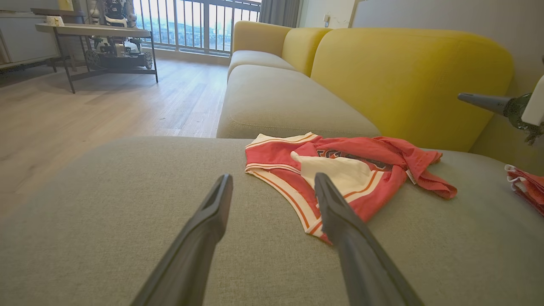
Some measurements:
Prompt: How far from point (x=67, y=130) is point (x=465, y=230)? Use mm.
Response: 1611

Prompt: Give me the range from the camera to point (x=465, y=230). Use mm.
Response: 277

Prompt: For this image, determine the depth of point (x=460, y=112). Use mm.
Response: 641

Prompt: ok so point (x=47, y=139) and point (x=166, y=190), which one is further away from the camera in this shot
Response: point (x=47, y=139)

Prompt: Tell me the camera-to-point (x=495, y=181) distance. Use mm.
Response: 418

